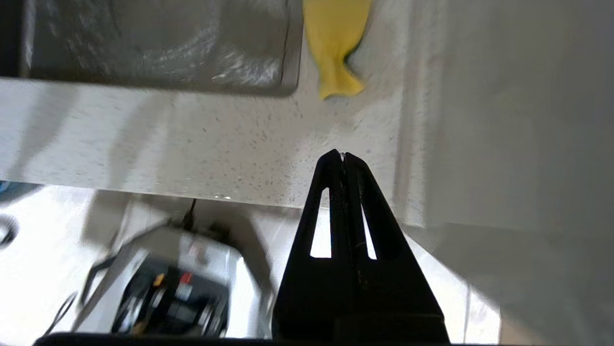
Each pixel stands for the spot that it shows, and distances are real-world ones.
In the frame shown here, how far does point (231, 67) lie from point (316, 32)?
0.094 metres

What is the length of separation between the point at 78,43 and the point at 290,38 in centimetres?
22.6

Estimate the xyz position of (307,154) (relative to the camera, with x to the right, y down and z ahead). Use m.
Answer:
(0.001, -0.017, 0.307)

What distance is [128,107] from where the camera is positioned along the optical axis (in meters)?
0.314

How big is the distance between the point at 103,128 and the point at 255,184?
15.9 cm

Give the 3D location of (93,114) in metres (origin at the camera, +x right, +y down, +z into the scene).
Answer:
(-0.208, -0.056, 0.315)

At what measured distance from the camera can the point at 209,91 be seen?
1.080 feet

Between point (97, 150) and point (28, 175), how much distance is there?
0.073 m

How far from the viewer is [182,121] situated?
1.028 ft

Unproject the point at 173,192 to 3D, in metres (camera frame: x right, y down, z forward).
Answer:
(-0.128, 0.019, 0.312)

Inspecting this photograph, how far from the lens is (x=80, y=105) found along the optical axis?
12.39 inches

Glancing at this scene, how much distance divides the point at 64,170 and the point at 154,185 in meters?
0.090

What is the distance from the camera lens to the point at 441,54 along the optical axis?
0.990ft

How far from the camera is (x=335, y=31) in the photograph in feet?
0.960

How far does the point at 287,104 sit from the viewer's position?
310 mm

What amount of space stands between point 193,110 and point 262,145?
0.249ft

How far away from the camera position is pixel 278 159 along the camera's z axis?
1.012 feet

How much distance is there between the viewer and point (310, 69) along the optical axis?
311 millimetres
